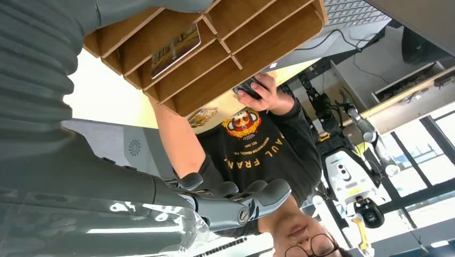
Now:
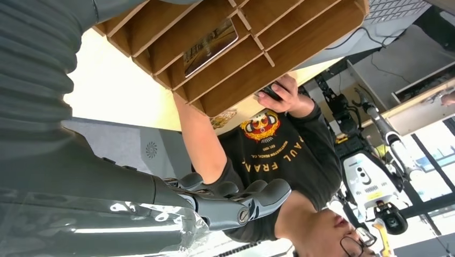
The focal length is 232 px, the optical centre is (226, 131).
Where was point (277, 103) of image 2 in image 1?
[255, 101]
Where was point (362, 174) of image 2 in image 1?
[343, 171]
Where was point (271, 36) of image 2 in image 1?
[237, 40]
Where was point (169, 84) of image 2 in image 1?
[140, 85]
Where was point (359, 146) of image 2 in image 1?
[340, 144]
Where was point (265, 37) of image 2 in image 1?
[231, 41]
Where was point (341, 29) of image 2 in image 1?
[303, 35]
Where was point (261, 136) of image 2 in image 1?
[243, 133]
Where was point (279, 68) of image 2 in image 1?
[247, 70]
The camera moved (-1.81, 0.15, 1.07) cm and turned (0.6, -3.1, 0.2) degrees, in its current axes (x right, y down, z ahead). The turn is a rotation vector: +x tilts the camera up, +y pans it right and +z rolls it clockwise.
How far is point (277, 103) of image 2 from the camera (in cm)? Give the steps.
In image 1: (255, 101)
Lens distortion: small
Corrected for the turn = (255, 101) rotated by (-0.6, 3.1, -0.2) degrees = (268, 103)
Shift in x = 268 − 277 = -9 px, too small to triangulate
Depth ≈ 57.0 cm
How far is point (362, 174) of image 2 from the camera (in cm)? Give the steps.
In image 1: (343, 171)
Lens distortion: small
Corrected for the turn = (343, 171) rotated by (-0.6, 3.1, -0.2) degrees = (360, 174)
Shift in x = 360 − 362 = -2 px, too small to triangulate
Depth ≈ 169.9 cm
